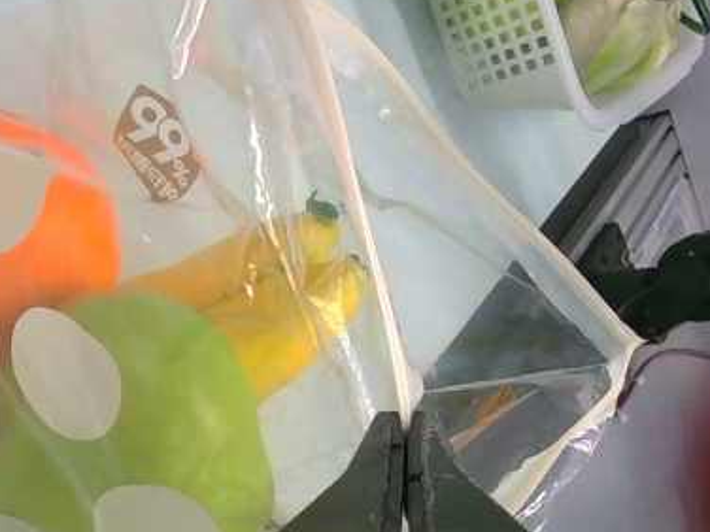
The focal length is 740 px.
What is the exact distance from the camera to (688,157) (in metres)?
0.81

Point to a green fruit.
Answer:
(136, 421)

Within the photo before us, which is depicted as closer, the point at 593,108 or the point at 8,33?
the point at 8,33

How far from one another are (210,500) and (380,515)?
115 millimetres

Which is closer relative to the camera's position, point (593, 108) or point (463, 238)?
point (593, 108)

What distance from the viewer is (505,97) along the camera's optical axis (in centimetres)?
48.9

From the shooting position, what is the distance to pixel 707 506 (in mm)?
766

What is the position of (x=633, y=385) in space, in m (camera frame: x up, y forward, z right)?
(-0.112, 0.666, 0.261)

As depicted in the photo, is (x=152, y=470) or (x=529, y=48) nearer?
(x=152, y=470)

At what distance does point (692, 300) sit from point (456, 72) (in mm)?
231

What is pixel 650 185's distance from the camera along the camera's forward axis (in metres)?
0.75

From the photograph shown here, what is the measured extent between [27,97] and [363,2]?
23.5 centimetres

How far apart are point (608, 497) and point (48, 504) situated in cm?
52.8

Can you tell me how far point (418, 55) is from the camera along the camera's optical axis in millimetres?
501

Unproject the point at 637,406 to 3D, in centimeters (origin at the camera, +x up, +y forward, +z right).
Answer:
(-13.3, 67.3, 26.8)

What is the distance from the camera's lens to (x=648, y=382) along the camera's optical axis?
695 millimetres

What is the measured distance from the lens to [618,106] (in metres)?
0.47

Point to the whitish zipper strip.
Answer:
(363, 242)

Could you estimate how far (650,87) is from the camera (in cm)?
50.8
